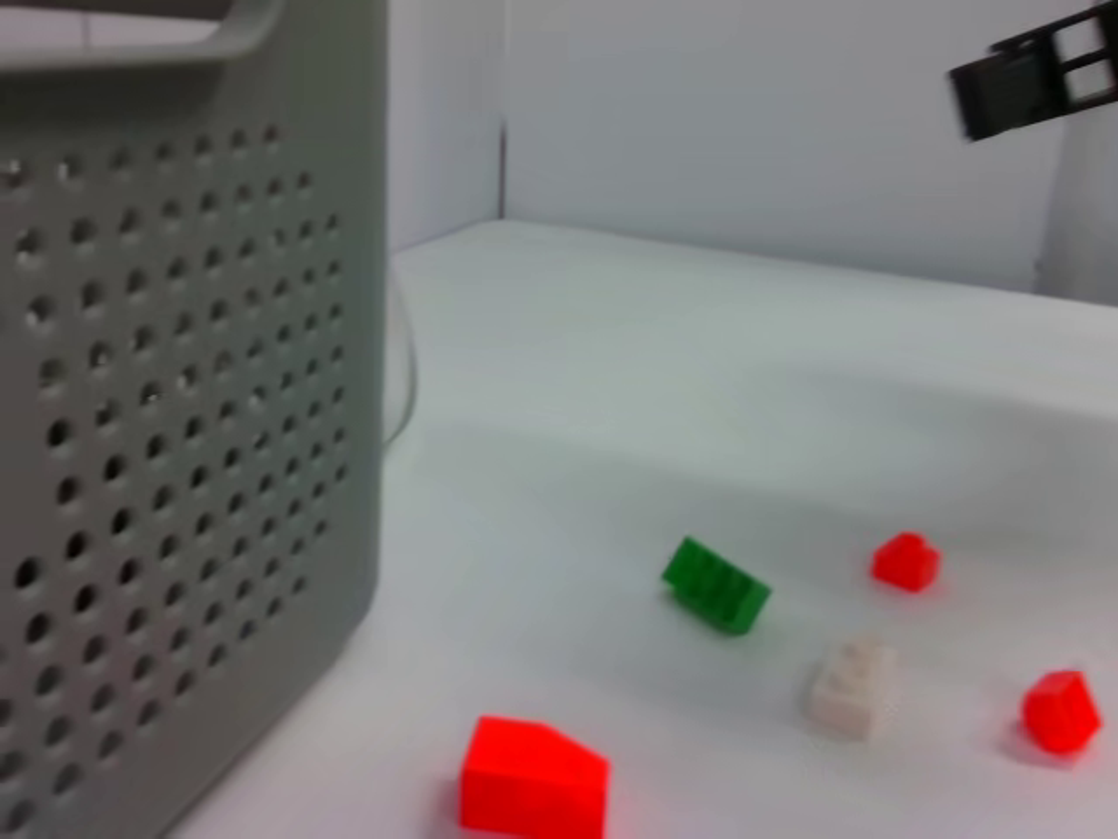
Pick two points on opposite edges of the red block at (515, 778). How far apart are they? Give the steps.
Physical span ≈ 3.1 cm
Endpoints: (462, 771), (606, 790)
Apparent span = √((606 − 462)² + (790 − 771)²) = 145 px
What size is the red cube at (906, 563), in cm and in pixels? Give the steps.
Physical span ≈ 1.8 cm
Endpoints: (888, 582), (929, 541)
Apparent span = √((929 − 888)² + (582 − 541)²) = 58 px
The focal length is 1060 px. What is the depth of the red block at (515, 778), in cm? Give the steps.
Depth = focal length × physical span ÷ apparent span = 1060 × 3.1 ÷ 145 = 22.7 cm
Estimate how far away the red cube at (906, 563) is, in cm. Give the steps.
Depth = focal length × physical span ÷ apparent span = 1060 × 1.8 ÷ 58 = 32.9 cm
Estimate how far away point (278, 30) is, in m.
0.20
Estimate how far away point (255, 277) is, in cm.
21.2
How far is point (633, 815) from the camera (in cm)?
24.3
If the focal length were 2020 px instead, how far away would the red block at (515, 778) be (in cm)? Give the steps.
Depth = focal length × physical span ÷ apparent span = 2020 × 3.1 ÷ 145 = 43.2 cm
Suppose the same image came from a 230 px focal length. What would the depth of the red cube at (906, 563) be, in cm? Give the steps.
Depth = focal length × physical span ÷ apparent span = 230 × 1.8 ÷ 58 = 7.1 cm
